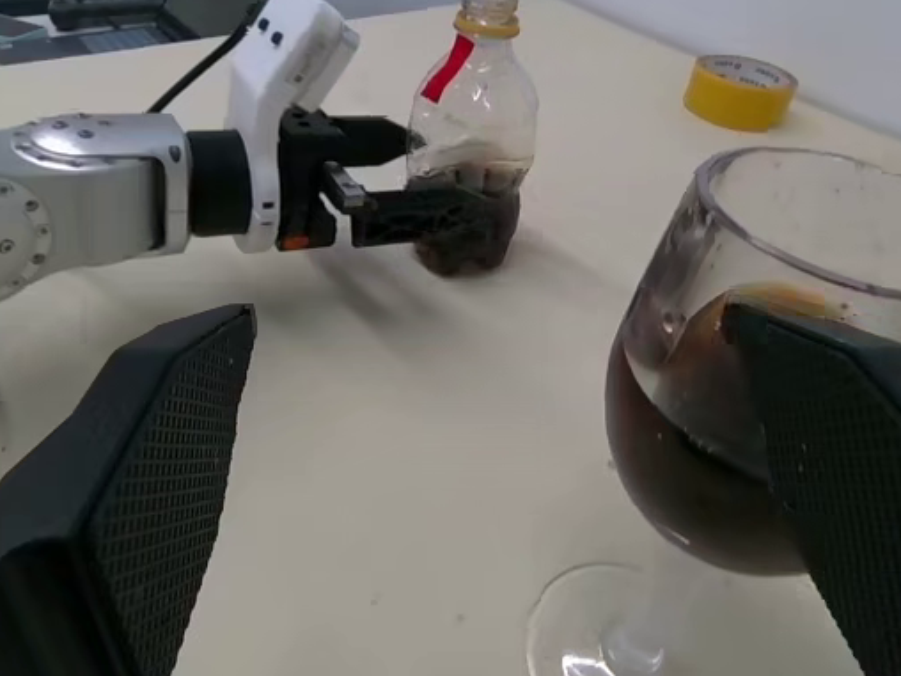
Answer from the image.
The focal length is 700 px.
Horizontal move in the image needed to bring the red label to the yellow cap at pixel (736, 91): right.
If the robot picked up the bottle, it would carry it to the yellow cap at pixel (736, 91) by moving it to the right in the frame.
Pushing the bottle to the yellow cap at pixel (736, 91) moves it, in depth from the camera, farther
